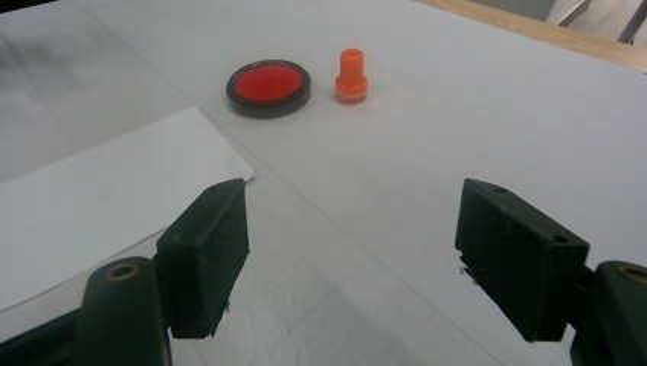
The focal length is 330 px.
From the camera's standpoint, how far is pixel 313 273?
171 mm

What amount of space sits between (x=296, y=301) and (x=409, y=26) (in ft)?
1.04

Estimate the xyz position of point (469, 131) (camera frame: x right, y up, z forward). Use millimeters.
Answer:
(106, 37, 240)

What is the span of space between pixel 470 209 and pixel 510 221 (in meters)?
0.01

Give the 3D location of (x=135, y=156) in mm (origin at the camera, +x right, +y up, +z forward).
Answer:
(-134, 19, 236)

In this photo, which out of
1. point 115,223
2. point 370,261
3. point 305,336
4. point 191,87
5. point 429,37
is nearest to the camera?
point 305,336

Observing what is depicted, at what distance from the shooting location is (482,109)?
0.26 metres

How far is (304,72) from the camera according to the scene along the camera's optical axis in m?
0.28

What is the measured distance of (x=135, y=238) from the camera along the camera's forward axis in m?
0.19

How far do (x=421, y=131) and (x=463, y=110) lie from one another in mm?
44

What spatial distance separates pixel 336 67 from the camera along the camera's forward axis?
0.30 metres

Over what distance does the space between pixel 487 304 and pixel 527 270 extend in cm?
10.1

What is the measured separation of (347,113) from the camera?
260 millimetres

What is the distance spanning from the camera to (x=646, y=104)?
0.840ft

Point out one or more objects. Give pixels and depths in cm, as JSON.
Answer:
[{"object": "paper", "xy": [98, 206], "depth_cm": 20.6}]

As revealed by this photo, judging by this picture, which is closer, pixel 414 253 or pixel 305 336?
pixel 305 336

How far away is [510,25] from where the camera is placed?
39.4cm
